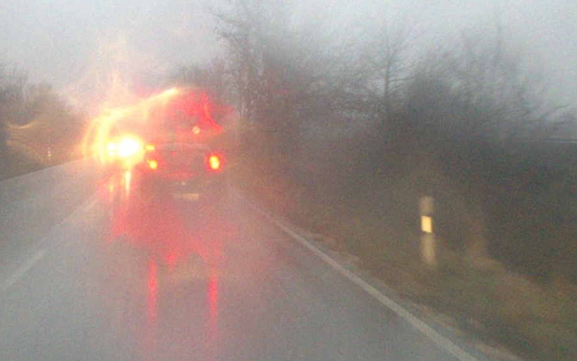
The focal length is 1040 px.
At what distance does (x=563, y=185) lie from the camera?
16378mm

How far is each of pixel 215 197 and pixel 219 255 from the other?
3.23ft

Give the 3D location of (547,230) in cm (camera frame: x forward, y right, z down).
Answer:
(1665, 400, 74)

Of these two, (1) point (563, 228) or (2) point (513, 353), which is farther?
(1) point (563, 228)

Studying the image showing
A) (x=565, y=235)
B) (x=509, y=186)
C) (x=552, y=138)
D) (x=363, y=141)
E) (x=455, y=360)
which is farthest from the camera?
(x=363, y=141)

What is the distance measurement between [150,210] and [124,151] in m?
31.1

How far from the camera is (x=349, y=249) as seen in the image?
14700mm

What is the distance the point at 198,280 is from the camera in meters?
18.6

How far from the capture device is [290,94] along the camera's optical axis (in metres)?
46.0

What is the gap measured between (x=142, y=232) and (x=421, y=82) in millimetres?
11794

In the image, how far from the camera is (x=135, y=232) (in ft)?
60.4

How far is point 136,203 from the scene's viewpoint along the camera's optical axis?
1852 centimetres

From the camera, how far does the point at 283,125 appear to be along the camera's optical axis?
157 ft

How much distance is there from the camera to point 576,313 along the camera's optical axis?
31.8 feet

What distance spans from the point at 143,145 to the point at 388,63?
1829 cm

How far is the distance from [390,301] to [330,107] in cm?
3448

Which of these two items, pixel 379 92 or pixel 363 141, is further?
pixel 379 92

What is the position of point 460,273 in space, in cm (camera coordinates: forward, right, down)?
(1191, 191, 99)

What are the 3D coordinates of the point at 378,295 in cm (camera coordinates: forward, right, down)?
(1063, 90, 110)

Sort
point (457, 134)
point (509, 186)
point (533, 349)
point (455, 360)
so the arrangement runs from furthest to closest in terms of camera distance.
1. point (457, 134)
2. point (509, 186)
3. point (533, 349)
4. point (455, 360)

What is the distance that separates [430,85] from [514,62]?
650cm

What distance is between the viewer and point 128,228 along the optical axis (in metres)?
18.5

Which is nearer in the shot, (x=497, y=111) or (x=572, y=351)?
(x=572, y=351)
